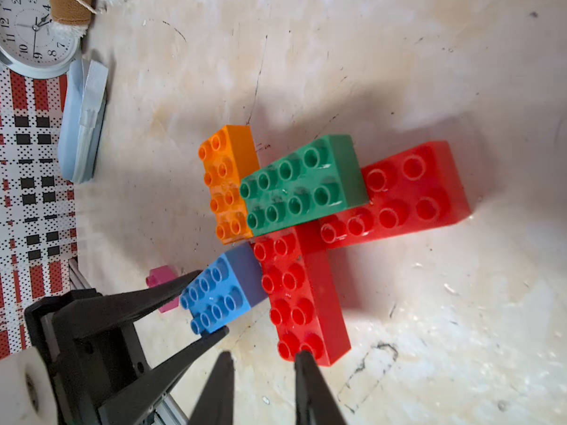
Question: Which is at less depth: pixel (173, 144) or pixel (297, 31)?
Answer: Pixel (297, 31).

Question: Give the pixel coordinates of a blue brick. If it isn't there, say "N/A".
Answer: (222, 293)

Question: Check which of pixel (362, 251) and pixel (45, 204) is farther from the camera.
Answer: Farther: pixel (45, 204)

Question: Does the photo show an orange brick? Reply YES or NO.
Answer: YES.

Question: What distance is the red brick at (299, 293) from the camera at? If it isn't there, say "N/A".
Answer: 16.1 centimetres or so.

